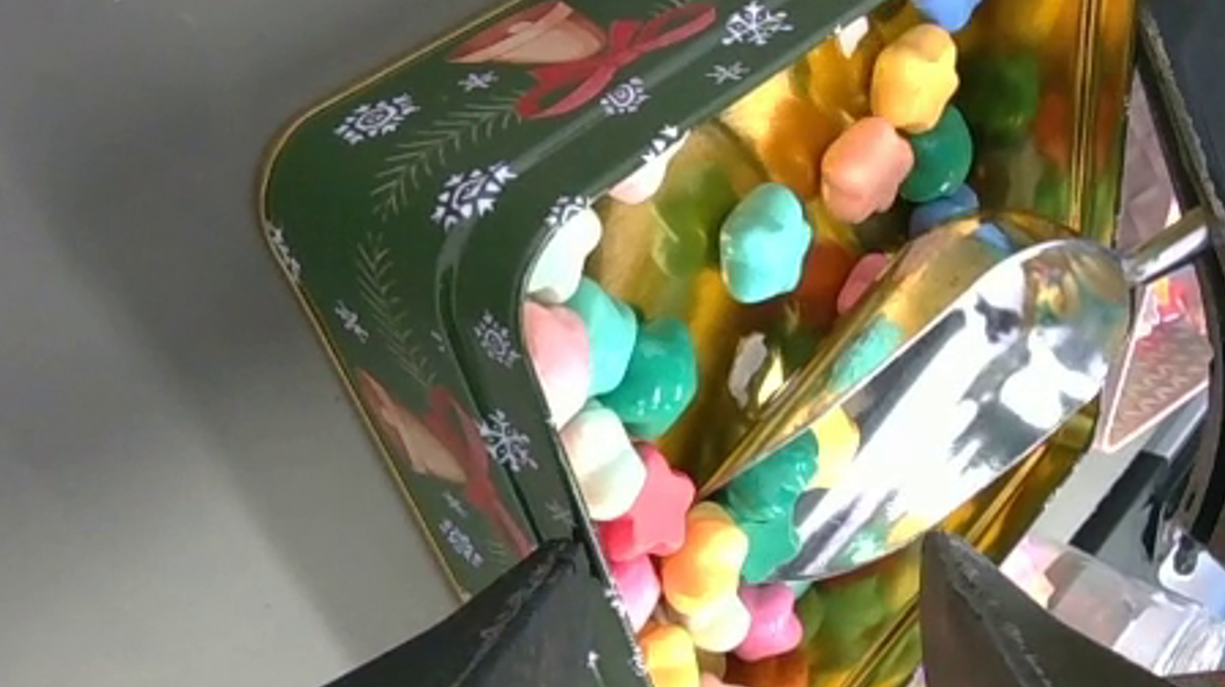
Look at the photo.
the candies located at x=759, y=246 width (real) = 1.9 centimeters
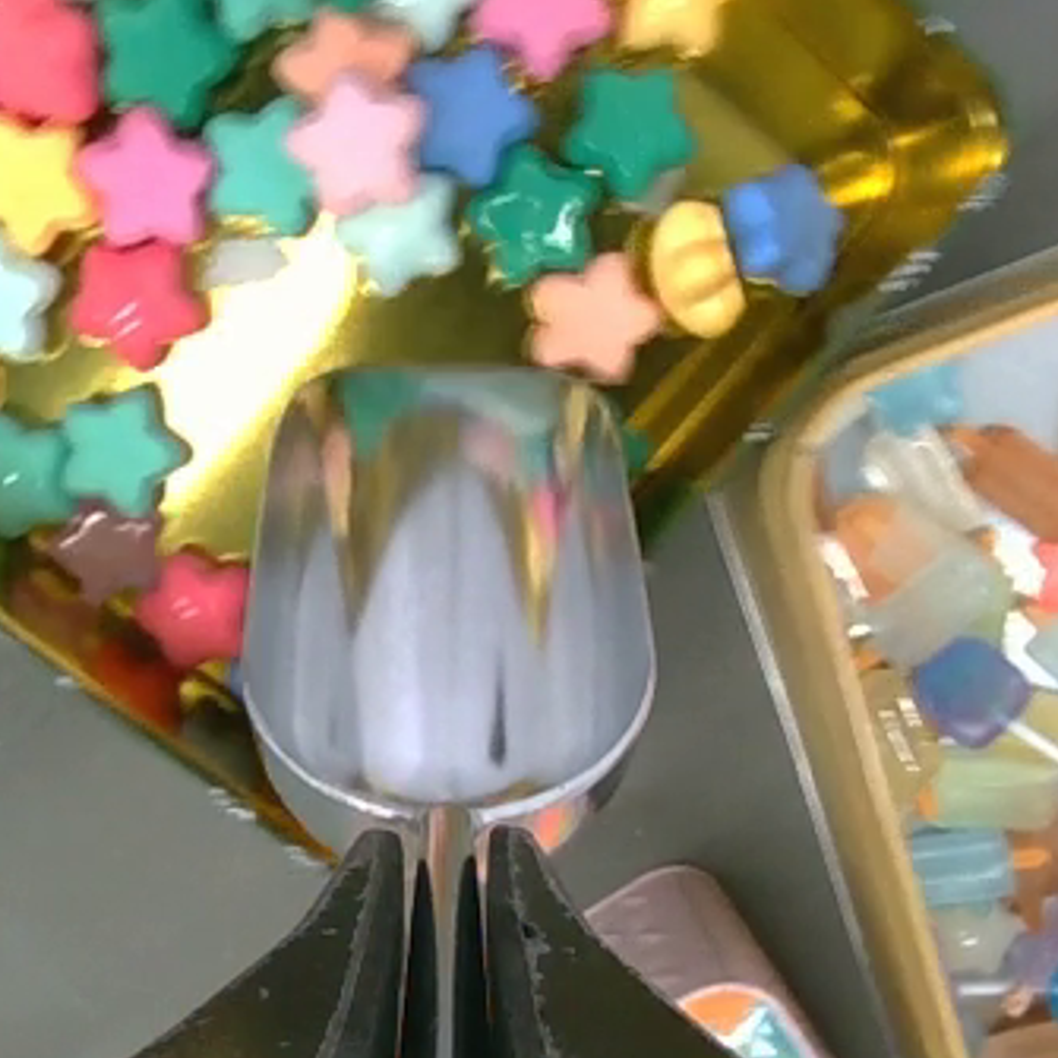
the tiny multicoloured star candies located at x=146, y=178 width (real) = 2.3 centimeters
